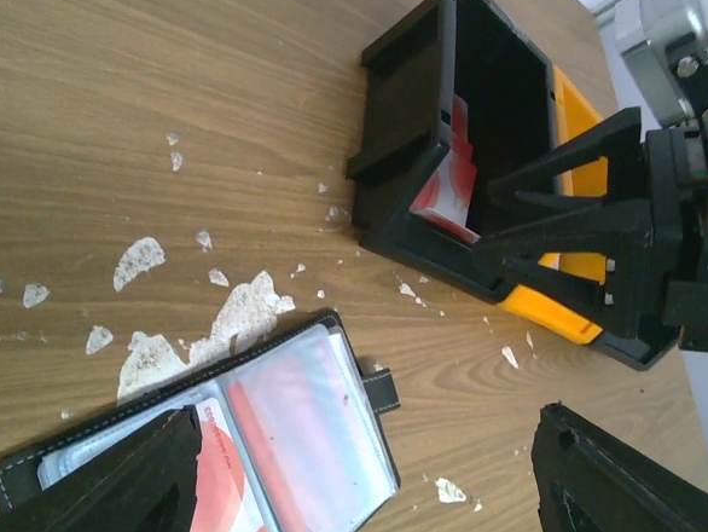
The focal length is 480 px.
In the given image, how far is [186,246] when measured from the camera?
21.6 centimetres

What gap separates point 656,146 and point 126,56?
240 millimetres

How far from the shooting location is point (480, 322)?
345 mm

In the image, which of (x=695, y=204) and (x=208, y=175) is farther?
(x=208, y=175)

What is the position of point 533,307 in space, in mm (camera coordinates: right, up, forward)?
(124, -29, 326)

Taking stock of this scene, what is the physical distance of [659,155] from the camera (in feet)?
0.641

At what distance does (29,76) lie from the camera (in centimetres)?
19.0

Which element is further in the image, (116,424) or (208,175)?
(208,175)

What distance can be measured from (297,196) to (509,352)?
20.7cm

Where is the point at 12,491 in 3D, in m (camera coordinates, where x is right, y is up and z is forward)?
(-0.112, -0.074, 0.155)

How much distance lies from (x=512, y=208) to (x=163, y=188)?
0.181 metres

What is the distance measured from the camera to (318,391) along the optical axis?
22.4 centimetres

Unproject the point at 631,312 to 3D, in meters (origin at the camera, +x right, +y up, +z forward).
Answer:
(0.118, -0.020, 0.199)

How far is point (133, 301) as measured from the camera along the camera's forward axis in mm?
196

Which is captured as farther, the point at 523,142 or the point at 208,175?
the point at 523,142

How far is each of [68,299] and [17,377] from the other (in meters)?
0.032

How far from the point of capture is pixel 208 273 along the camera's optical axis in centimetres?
22.0

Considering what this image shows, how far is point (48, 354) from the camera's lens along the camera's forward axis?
17.3 cm

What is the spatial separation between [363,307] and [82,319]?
0.471 feet

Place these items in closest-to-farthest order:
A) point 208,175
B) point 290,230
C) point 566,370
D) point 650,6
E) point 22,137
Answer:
point 650,6, point 22,137, point 208,175, point 290,230, point 566,370

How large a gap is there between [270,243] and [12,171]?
0.363ft

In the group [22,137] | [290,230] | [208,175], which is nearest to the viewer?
[22,137]

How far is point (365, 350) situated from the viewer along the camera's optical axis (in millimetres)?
269
